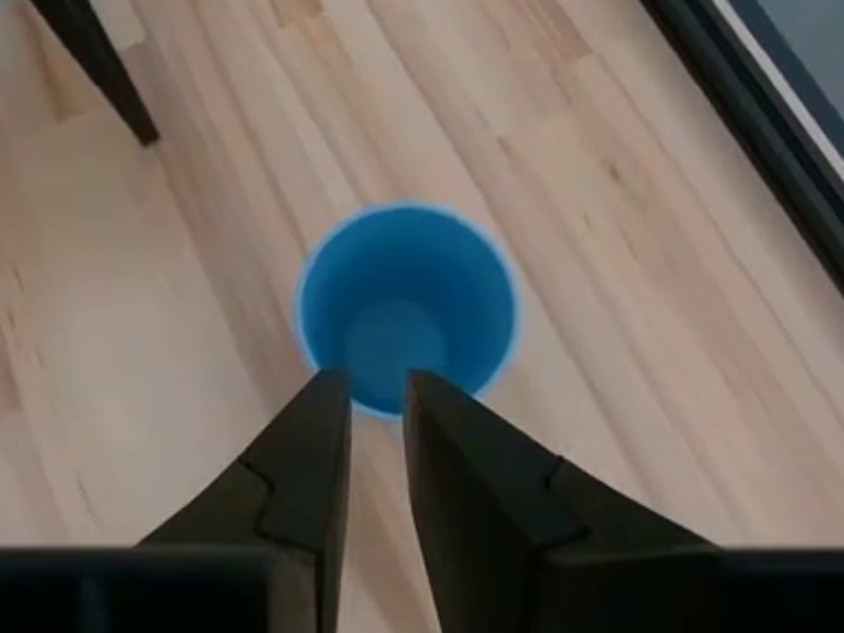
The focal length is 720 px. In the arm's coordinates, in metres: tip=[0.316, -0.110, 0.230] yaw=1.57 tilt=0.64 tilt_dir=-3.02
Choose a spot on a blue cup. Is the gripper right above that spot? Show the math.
Blue cup: pixel (405, 311)
Going straight down, the gripper lands at: (382, 449)
Error right in the picture ≈ 0.013 m
Error up in the picture ≈ 0.066 m
Picture right, in the arm's axes = (cos(yaw), sin(yaw)) = (cos(1.57), sin(1.57)) = (0.001, 1.000)
Picture up, in the arm's axes = (-sin(yaw), cos(yaw)) = (-1.000, 0.001)
Move = error right × picture right + error up × picture up = 0.013 × (0.001, 1.000) + 0.066 × (-1.000, 0.001) = (-0.066, 0.013) m
Goal = tip + move = (0.316, -0.110) + (-0.066, 0.013) = (0.250, -0.097) m
Distance to move = √((-0.066)² + 0.013²) = 0.067 m
Lined up (within 0.02 m)? 0.067 ≥ 0.02, so no
